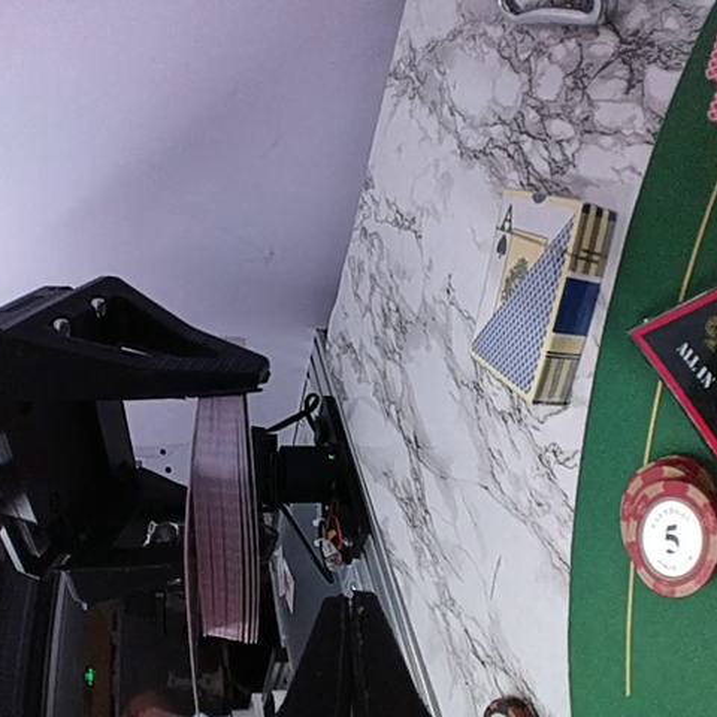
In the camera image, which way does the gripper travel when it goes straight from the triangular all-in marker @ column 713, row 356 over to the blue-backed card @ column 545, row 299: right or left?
Left.
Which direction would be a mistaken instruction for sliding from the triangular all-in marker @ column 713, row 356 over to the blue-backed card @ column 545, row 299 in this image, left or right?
Right.
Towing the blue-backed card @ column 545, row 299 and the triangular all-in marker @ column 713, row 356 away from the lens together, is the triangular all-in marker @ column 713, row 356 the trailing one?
Yes.
